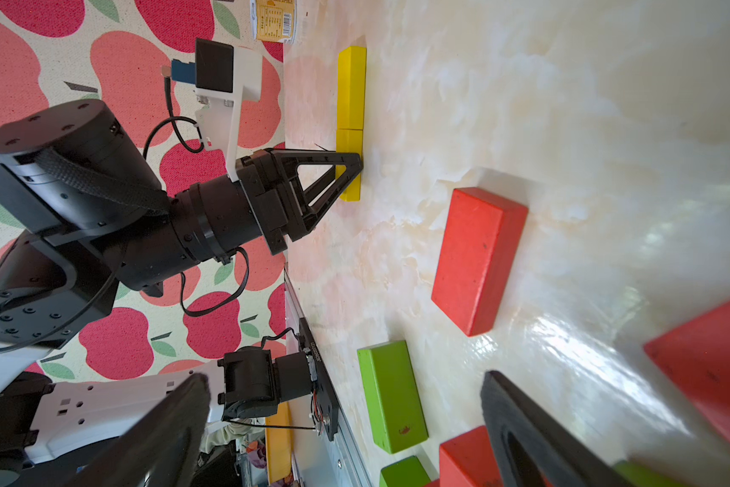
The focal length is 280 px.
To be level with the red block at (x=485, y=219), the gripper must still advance 4.7 cm.
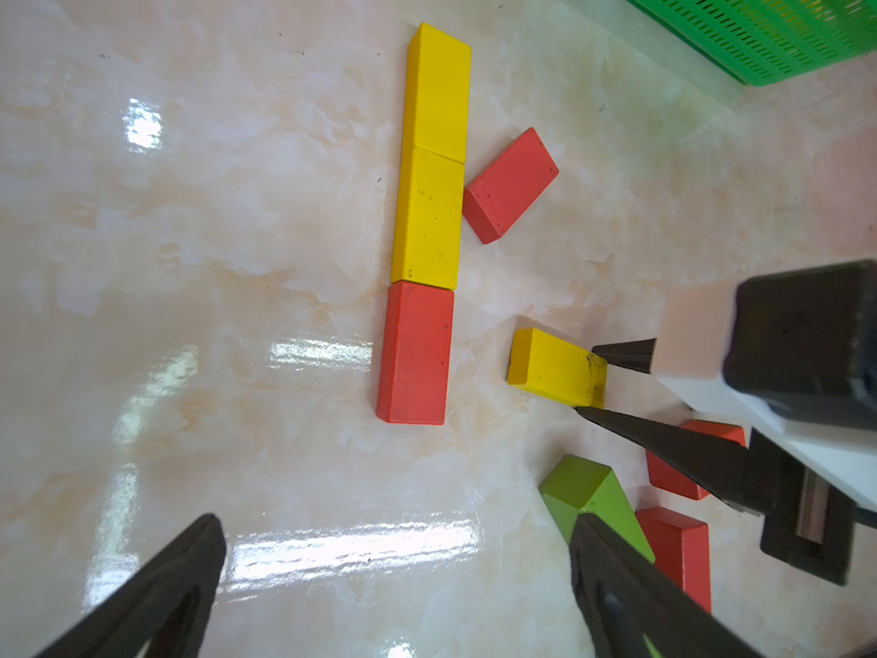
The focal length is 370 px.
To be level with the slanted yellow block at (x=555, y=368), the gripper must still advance 10.5 cm.
